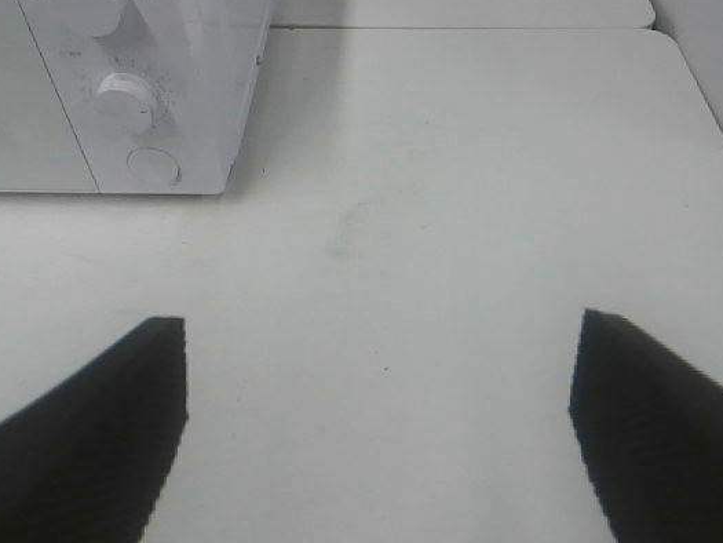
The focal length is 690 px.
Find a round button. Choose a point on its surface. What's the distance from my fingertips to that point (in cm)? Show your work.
Where the fingertips would meet: pixel (381, 363), depth ≈ 12.0 cm
Round button: pixel (152, 164), depth ≈ 48.4 cm
Ahead = object depth - fingertip depth = 48.4 - 12.0 = 36.4 cm
Right of the fingertips ≈ -16.1 cm
Down from the fingertips ≈ -4.6 cm
Total distance = sqrt(ahead^2 + right^2 + down^2) = sqrt(36.4^2 + (-16.1)^2 + (-4.6)^2) = 40.1 cm
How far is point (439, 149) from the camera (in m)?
0.564
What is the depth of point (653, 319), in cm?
45.3
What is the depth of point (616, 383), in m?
0.103
